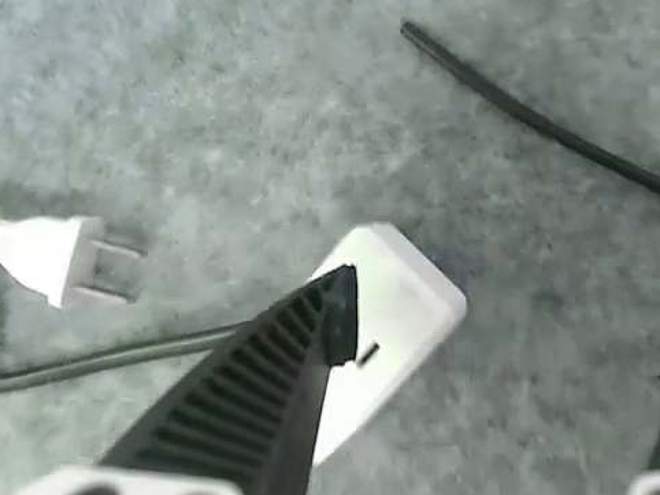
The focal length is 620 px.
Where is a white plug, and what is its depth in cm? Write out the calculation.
Position in the image: (48, 251)
Edge pixels: (49, 302), (51, 217)
Span in the image = √((51 − 49)² + (302 − 217)²) = 85 px
Real span ≈ 2.2 cm
Distance from the camera = focal length × real span ÷ span in the image = 620 × 2.2 ÷ 85 = 16.0 cm
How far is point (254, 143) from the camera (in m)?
0.167
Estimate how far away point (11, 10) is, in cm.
18.8
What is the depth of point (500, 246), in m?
0.151
